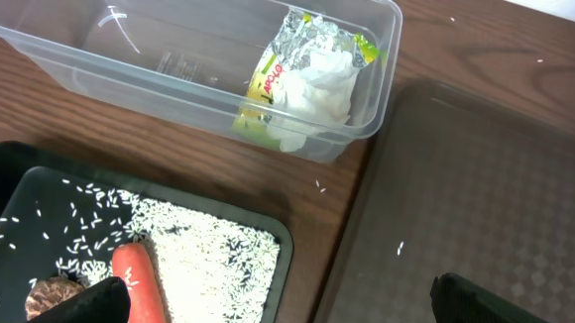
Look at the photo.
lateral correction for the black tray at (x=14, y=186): left
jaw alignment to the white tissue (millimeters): right 27; up 19
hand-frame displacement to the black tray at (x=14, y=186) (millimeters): left 244; down 62; forward 186
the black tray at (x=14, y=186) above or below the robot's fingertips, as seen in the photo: above
